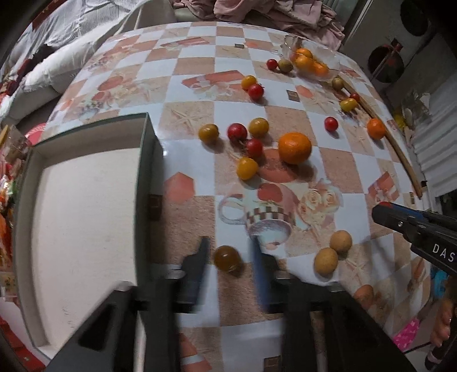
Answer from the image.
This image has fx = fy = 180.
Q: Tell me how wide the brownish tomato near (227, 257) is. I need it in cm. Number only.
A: 2.2
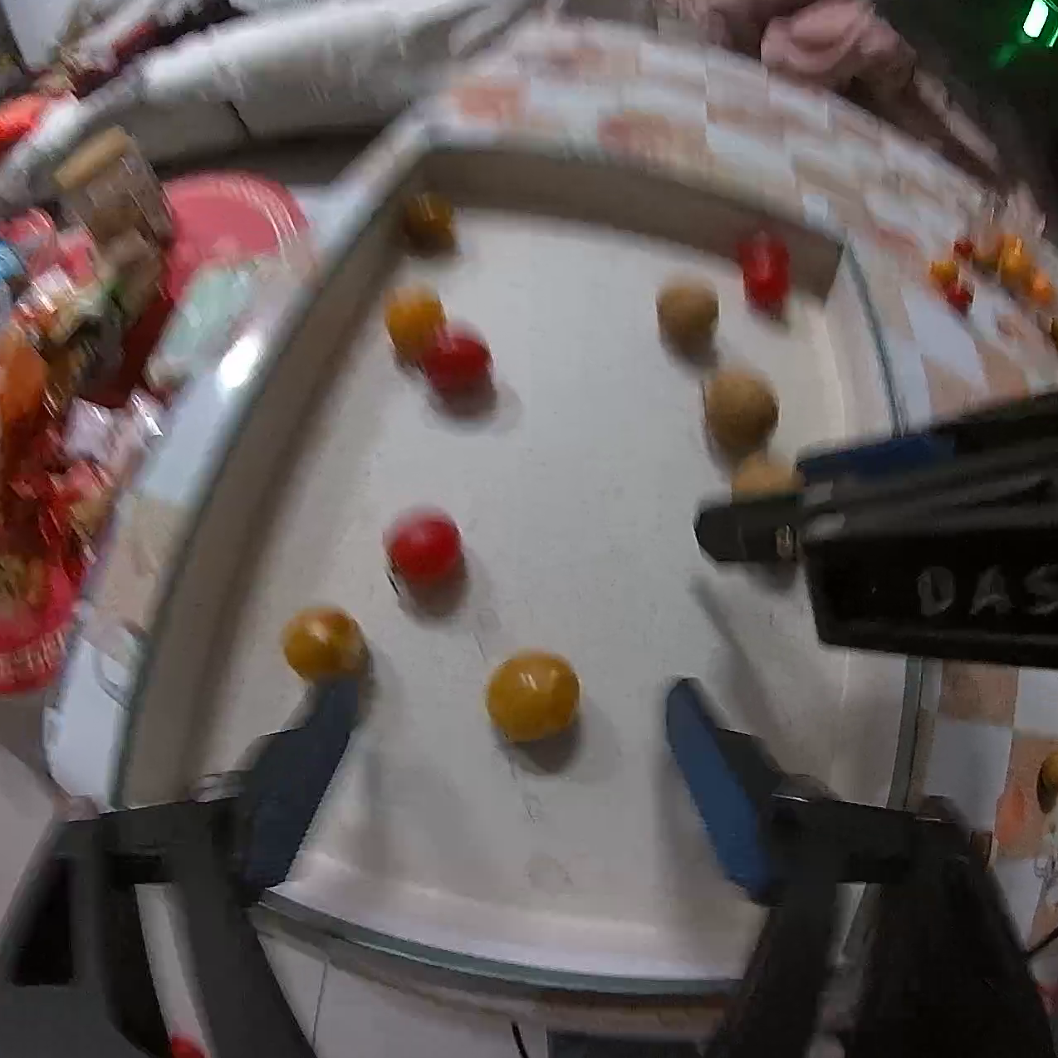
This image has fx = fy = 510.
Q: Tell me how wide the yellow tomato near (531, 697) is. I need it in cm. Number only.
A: 2.4
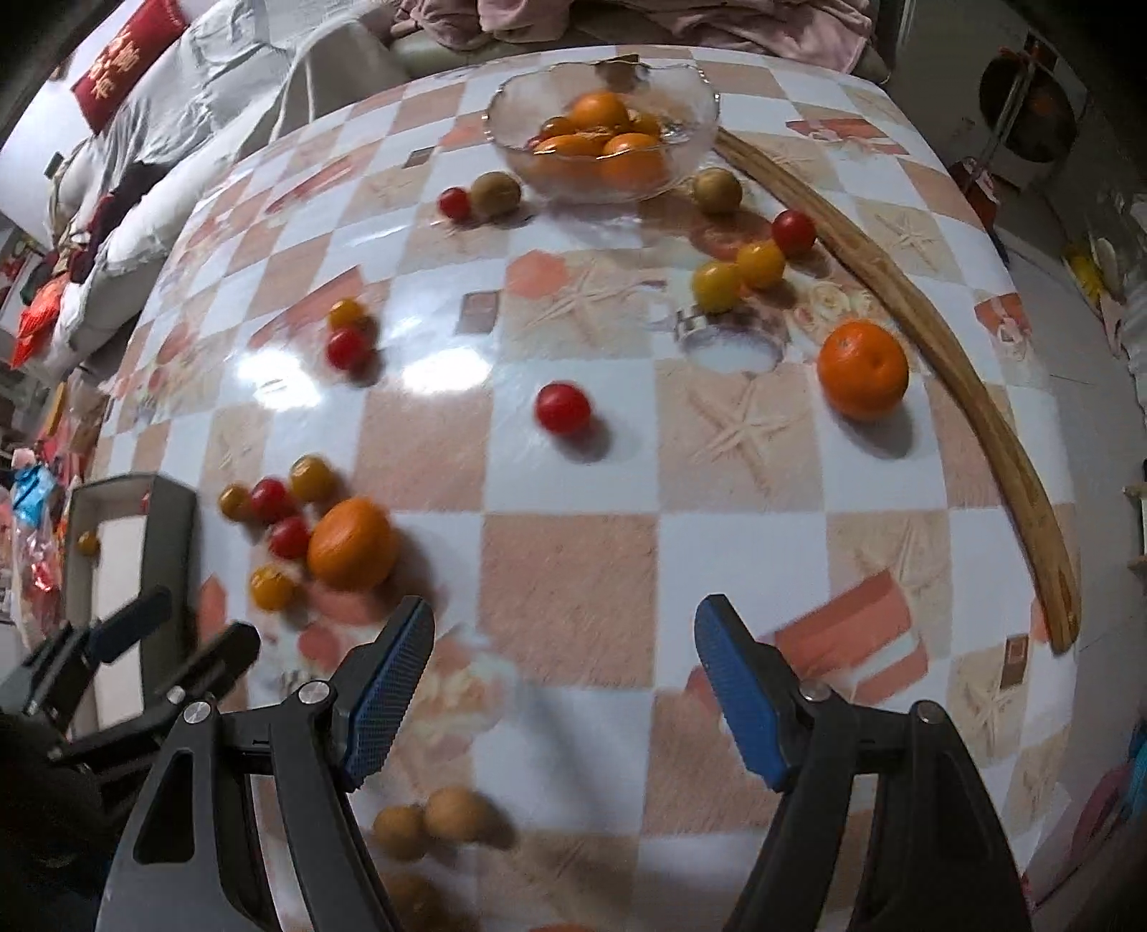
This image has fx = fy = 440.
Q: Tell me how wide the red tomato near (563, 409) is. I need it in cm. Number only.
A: 2.1
